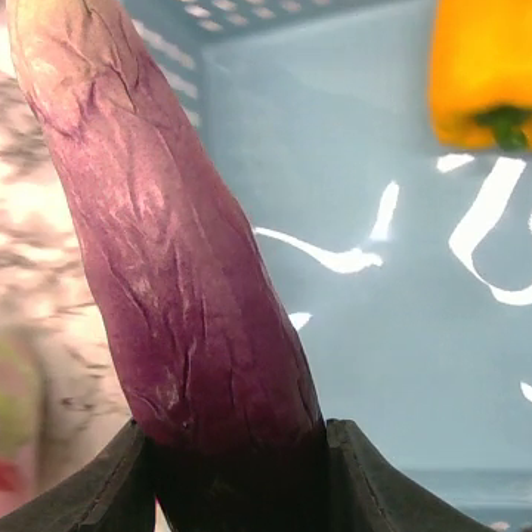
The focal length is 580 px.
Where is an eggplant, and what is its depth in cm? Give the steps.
Position in the image: (212, 368)
Endpoints: (103, 323), (264, 269)
Apparent size = √((264 − 103)² + (323 − 269)²) = 170 px
Actual size ≈ 3.4 cm
Depth = focal length × actual size ÷ apparent size = 580 × 3.4 ÷ 170 = 11.6 cm
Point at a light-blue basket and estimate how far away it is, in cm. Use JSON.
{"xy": [472, 299], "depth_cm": 30.2}
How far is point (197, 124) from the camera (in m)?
0.32
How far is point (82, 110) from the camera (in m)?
0.10
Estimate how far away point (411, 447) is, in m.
0.32
